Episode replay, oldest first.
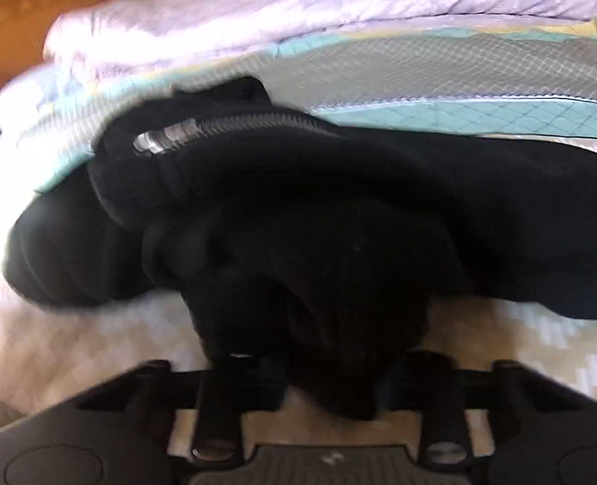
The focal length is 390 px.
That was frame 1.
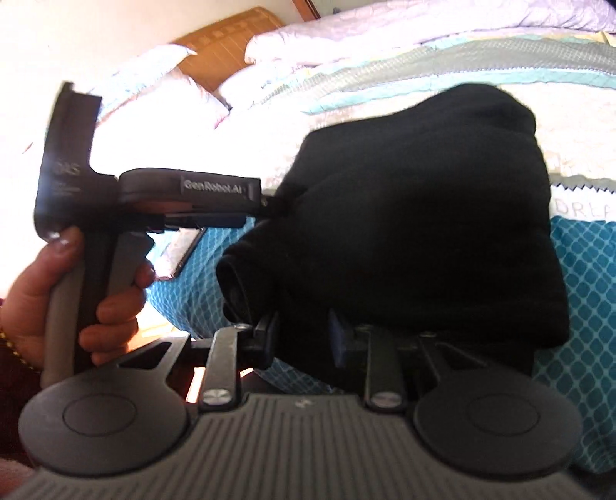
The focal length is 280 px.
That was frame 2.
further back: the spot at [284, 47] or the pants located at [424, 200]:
the spot at [284, 47]
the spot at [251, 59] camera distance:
115 cm
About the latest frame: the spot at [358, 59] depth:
77 cm
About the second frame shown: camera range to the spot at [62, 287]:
11 cm
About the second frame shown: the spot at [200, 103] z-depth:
87 cm
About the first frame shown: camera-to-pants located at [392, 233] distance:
12 cm
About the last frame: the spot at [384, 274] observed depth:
13 cm
